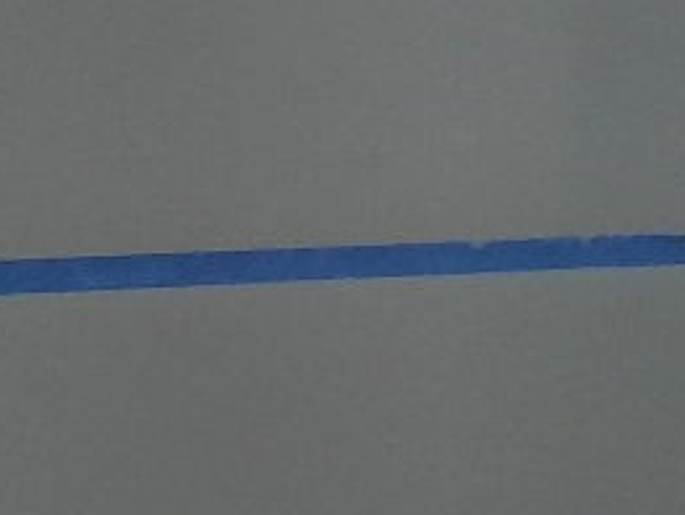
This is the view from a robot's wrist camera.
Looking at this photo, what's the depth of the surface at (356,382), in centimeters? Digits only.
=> 35.7
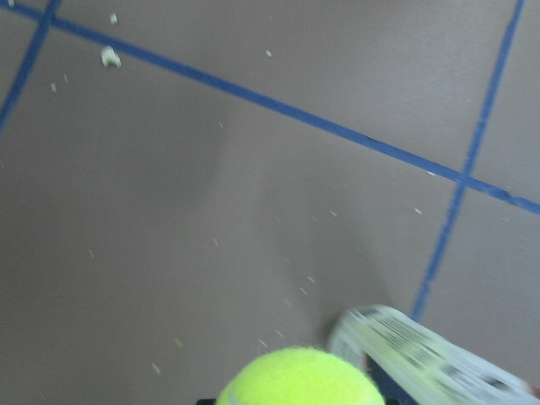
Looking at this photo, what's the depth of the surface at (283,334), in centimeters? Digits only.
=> 34.8
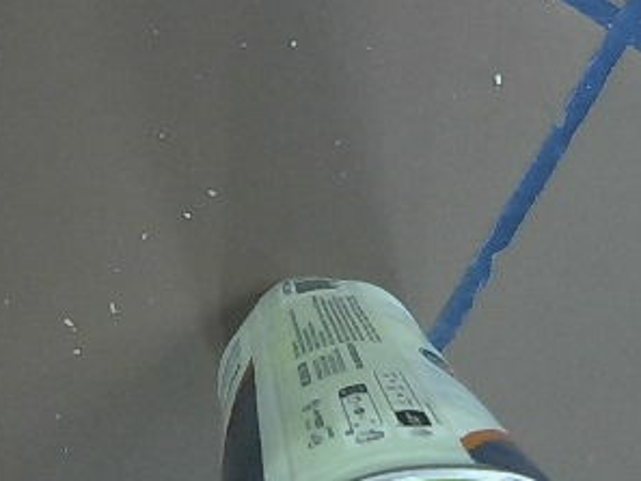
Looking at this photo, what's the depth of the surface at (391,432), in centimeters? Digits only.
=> 21.2
